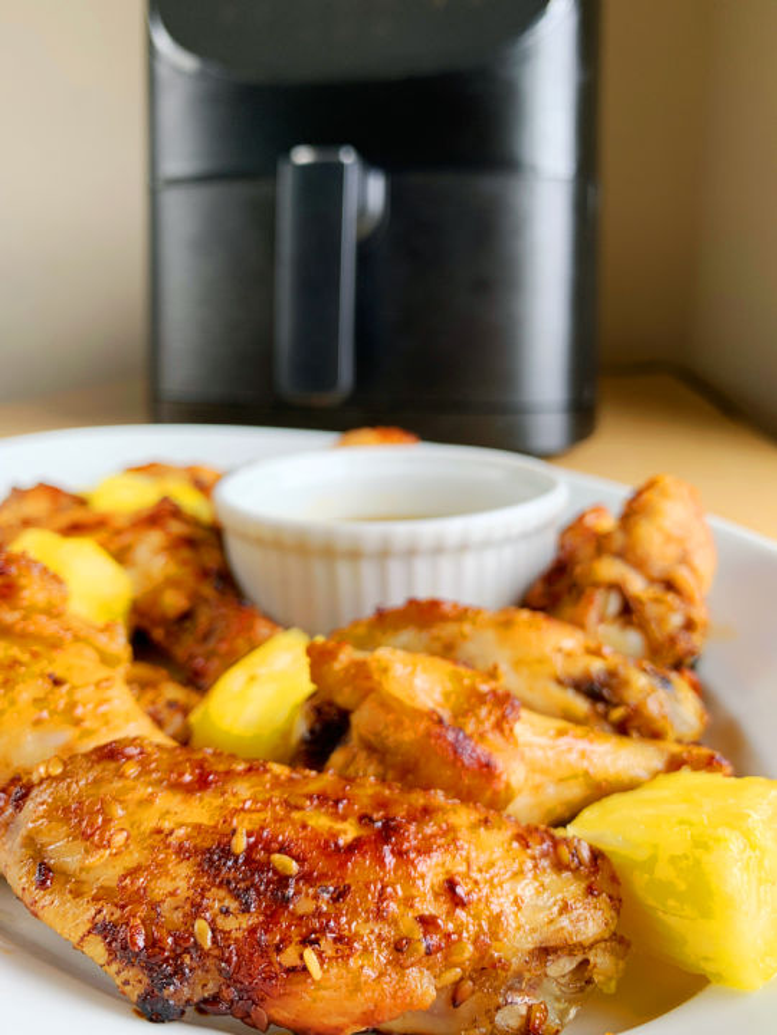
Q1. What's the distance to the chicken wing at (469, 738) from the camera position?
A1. 29.1 centimetres

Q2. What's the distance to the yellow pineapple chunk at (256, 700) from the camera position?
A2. 32.0 centimetres

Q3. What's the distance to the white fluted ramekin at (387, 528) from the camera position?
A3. 36.9 centimetres

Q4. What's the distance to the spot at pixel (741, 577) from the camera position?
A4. 37.8 centimetres

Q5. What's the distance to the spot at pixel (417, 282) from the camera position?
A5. 52.1 centimetres

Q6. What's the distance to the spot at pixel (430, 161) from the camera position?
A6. 51.1 centimetres

